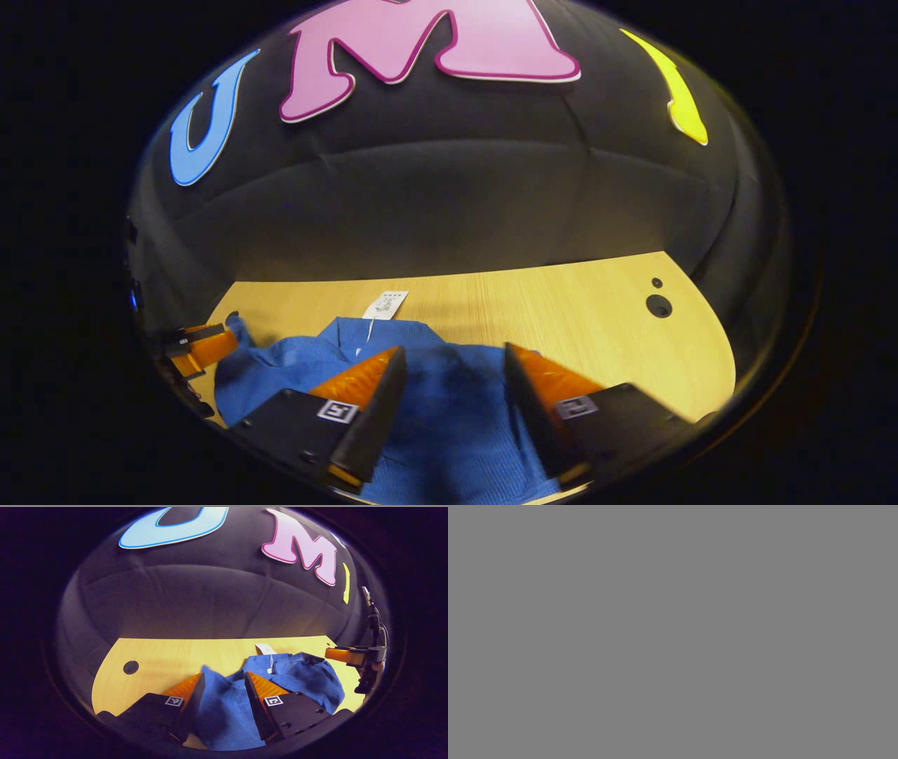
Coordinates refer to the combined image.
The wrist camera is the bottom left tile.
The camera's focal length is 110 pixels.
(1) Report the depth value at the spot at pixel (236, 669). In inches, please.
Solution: The camera is 12.8 inches from the spot at pixel (236, 669).
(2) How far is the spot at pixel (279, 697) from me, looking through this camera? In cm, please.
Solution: Estimated at 7.4 centimetres.
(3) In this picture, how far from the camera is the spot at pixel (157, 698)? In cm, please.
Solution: Approximately 7.0 centimetres.
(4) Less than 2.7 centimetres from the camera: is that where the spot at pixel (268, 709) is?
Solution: no
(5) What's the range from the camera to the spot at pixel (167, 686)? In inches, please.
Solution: 9.5 inches, roughly.
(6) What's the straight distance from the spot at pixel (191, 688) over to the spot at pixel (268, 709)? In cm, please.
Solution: Close to 8.6 centimetres.
